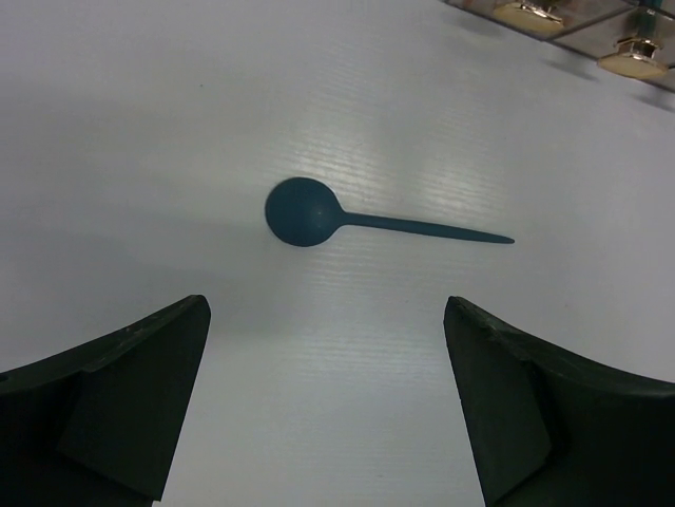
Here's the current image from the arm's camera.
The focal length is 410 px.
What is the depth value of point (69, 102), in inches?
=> 8.3 in
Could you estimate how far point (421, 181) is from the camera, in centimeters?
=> 26.9 cm
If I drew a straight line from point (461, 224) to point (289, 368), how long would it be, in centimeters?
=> 15.1 cm
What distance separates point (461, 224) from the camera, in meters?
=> 0.283 m
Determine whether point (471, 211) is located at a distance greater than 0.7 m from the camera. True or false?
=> False
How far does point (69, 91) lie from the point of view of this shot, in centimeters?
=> 21.1 cm
